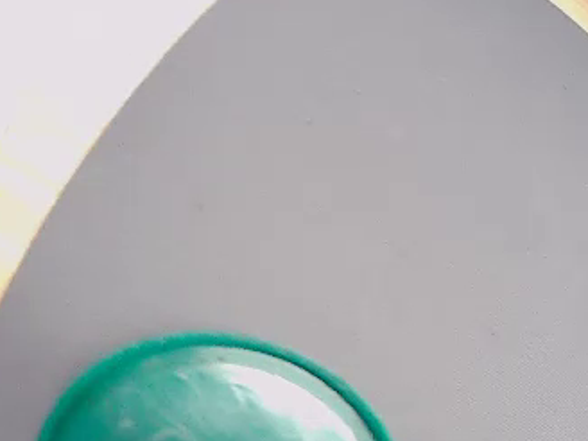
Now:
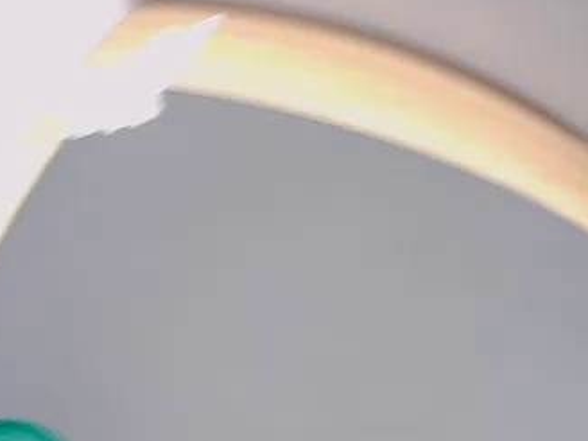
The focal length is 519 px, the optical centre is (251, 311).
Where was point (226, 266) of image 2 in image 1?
[574, 164]
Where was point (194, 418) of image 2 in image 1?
[533, 373]
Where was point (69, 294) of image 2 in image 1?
[358, 119]
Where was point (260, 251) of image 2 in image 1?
out of view
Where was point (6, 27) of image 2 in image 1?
out of view
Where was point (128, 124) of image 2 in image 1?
out of view
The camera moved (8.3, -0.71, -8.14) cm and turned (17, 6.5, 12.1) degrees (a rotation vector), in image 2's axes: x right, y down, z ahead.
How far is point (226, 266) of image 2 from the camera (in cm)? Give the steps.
In image 1: (574, 164)
Lens distortion: too large to triangulate
Depth by eye ≈ 20.9 cm
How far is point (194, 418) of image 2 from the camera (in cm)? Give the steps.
In image 1: (533, 373)
Lens distortion: too large to triangulate
Depth by eye ≈ 18.6 cm
